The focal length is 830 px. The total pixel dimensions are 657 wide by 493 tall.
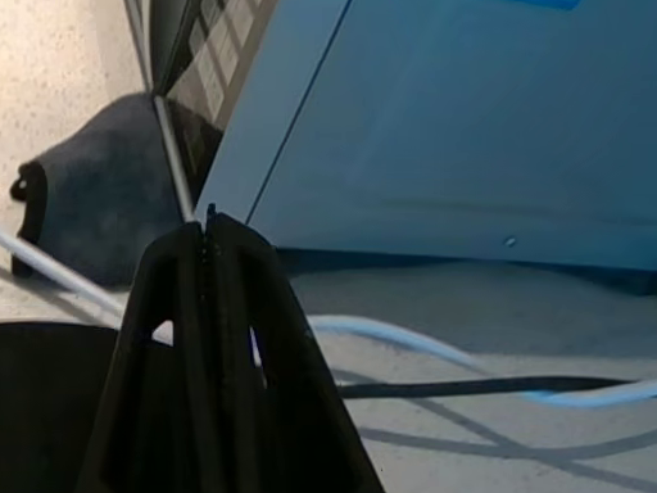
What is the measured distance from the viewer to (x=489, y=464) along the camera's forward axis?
0.42 metres

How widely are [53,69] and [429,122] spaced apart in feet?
0.78

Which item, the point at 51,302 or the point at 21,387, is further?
the point at 51,302

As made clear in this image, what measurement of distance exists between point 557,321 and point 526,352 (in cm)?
3.9

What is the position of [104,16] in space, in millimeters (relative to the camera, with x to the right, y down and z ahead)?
(-155, -159, 551)

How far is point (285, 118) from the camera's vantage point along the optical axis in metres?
0.37

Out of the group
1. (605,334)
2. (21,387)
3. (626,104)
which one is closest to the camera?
(21,387)

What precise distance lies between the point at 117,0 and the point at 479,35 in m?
0.30

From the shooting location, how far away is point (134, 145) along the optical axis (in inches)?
16.71

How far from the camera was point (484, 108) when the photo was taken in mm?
402

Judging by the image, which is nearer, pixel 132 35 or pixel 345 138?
pixel 345 138

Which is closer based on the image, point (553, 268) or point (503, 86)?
point (503, 86)

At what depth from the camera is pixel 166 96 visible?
1.489 ft

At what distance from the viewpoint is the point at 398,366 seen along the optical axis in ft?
1.42

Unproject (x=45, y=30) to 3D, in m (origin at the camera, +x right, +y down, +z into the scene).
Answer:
(-0.183, -0.141, 0.509)

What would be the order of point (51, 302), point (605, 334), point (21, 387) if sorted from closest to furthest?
point (21, 387) → point (51, 302) → point (605, 334)

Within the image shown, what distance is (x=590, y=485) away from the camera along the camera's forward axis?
44.0cm

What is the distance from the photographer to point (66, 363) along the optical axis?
0.422 ft

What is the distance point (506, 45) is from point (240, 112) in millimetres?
116

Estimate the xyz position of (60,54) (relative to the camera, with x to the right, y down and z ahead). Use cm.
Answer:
(-16.9, -12.2, 50.0)

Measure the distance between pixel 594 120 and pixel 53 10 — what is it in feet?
1.09

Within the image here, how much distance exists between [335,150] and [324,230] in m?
0.05

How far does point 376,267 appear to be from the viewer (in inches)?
19.25
